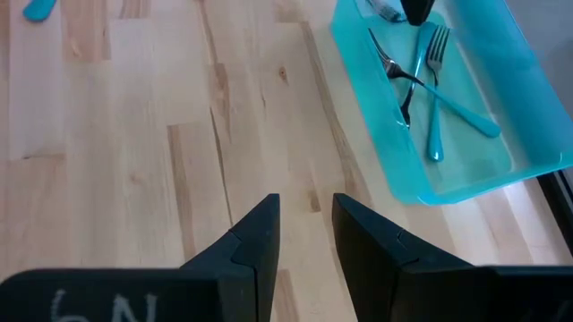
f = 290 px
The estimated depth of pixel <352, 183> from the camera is 29.9 centimeters.
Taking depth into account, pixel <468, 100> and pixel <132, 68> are 38.6 centimeters apart.
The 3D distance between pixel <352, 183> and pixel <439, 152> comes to 10.9 centimeters.
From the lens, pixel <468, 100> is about 35.5 centimeters away.
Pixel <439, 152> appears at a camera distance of 32.1 centimeters.
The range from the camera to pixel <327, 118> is 31.5 centimeters.
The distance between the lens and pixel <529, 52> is 30.9 centimeters.
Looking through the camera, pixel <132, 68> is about 29.2 centimeters away.
